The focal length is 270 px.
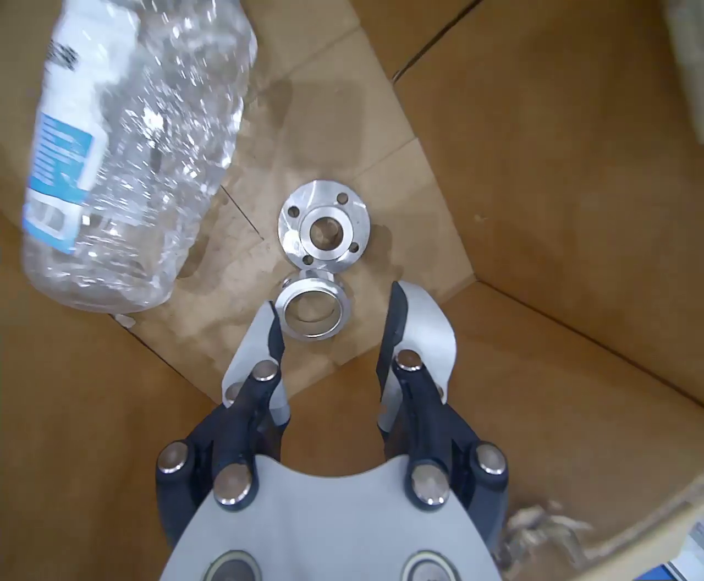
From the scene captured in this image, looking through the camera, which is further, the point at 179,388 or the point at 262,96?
the point at 179,388

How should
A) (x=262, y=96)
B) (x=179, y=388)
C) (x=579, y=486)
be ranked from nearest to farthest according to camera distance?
(x=579, y=486) → (x=262, y=96) → (x=179, y=388)

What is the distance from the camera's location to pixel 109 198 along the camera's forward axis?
10.6cm

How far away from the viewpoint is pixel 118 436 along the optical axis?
13.6 centimetres

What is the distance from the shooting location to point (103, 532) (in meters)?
0.105

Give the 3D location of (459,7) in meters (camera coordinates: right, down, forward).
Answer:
(0.036, -0.091, 0.077)

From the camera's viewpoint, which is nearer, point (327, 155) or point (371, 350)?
point (327, 155)

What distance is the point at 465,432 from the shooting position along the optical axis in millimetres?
69

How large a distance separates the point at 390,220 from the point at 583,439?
0.487 feet

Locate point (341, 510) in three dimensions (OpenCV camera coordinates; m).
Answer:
(-0.001, 0.047, 0.055)

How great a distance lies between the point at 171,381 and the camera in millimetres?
188

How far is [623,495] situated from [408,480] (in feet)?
0.305

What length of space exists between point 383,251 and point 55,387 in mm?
196

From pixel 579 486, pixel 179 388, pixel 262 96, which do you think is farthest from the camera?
pixel 179 388

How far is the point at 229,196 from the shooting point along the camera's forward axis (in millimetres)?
157

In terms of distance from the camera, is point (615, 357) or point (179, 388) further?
point (179, 388)

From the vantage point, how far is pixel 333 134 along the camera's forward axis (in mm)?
154

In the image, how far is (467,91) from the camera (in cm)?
9.9

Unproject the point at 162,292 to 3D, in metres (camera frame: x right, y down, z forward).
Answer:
(-0.096, 0.002, 0.137)

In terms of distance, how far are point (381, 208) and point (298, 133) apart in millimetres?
68

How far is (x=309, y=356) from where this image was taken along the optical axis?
211mm

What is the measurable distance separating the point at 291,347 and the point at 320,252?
0.267ft

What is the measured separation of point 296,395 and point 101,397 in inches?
4.96
